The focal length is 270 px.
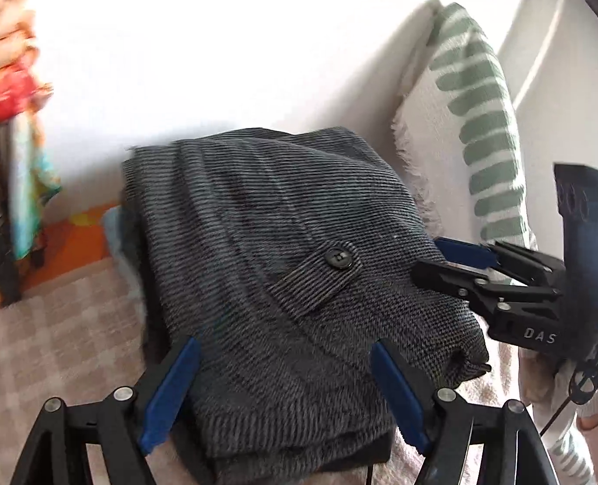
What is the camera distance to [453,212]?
0.384 metres

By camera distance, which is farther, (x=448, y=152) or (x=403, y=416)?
(x=448, y=152)

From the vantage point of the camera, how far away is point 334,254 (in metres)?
0.157

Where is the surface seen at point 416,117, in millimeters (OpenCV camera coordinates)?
(188, -204, 366)

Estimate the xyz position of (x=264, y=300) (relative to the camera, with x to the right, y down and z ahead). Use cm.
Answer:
(-1.7, 2.9, 13.2)

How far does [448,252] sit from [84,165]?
1.084ft

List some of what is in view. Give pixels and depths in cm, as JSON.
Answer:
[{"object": "folded grey houndstooth wool pants", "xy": [284, 288], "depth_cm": 13.9}]

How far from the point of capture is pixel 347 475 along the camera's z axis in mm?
138

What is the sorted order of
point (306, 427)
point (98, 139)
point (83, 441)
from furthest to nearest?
point (98, 139) → point (306, 427) → point (83, 441)

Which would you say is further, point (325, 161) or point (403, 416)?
point (325, 161)

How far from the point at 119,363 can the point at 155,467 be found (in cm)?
7.8

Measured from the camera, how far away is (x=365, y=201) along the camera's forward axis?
18.3 centimetres

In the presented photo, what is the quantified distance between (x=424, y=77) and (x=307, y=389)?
1.478 feet

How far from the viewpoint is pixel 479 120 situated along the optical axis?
32.6 centimetres

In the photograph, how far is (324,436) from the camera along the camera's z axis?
0.089 metres

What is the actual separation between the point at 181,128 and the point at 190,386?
0.818 feet

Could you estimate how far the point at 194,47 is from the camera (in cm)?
18.5

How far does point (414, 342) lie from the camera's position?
127 mm
